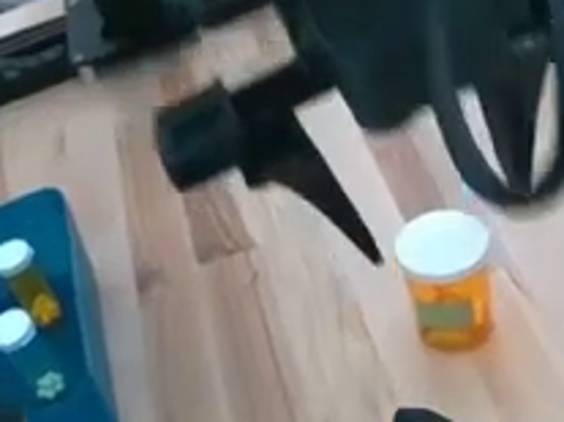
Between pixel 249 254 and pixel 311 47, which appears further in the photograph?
pixel 249 254

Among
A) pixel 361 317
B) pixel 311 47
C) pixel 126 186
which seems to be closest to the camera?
pixel 311 47

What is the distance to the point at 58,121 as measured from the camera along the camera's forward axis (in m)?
0.764

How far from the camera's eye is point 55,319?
0.577 m

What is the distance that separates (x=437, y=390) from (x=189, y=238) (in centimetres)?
21.2

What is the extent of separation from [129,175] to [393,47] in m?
0.424

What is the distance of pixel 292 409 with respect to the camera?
482mm

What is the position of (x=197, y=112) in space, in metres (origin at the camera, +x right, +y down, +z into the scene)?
(-0.032, -0.036, 0.330)

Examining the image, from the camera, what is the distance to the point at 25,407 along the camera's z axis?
53.1cm

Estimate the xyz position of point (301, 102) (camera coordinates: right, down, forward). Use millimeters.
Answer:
(5, -40, 339)

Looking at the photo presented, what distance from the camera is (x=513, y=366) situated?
47.1 centimetres

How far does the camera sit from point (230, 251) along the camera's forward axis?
0.586 metres

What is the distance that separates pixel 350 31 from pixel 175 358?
0.294 m

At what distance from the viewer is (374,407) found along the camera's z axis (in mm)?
472

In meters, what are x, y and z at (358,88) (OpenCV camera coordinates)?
(0.023, -0.038, 0.295)

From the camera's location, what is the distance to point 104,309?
0.577m

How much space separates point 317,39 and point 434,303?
0.200 m

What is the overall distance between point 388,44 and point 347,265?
0.922 feet

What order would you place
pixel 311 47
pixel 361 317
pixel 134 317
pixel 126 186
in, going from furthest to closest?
1. pixel 126 186
2. pixel 134 317
3. pixel 361 317
4. pixel 311 47

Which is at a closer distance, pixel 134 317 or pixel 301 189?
pixel 301 189

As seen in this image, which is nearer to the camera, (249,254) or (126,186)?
(249,254)

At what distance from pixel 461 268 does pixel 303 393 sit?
0.112 meters

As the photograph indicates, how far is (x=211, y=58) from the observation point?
76.9 centimetres
